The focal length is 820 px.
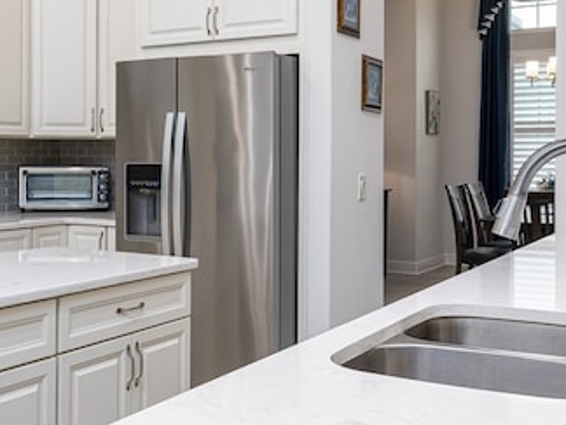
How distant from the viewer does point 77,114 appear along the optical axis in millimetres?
4840

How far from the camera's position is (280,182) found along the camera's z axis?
3.92 meters

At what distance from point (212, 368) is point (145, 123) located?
4.14ft

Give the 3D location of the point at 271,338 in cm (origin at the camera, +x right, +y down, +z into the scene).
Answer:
(-6, 60, 397)

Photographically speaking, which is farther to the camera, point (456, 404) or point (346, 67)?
point (346, 67)

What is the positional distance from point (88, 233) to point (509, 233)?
3.40 m

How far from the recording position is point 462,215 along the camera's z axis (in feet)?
18.7

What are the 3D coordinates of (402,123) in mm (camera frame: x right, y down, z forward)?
(1226, -924, 8594)

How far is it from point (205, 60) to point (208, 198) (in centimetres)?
67

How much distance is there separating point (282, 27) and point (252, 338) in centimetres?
153

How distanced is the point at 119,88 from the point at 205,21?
0.57m

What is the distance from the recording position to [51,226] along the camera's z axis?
4520mm

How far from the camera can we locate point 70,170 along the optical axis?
15.7 feet

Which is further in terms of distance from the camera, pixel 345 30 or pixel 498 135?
pixel 498 135

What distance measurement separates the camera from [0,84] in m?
4.54

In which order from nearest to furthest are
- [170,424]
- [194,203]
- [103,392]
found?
[170,424]
[103,392]
[194,203]

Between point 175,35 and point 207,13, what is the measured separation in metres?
0.23

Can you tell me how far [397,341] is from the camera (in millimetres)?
1757

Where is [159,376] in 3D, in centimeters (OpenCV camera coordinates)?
(-40, 53, 265)

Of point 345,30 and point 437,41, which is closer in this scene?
point 345,30

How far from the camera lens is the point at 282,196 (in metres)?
3.93

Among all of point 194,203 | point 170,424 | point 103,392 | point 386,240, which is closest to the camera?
point 170,424

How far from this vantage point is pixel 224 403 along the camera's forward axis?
1.17m
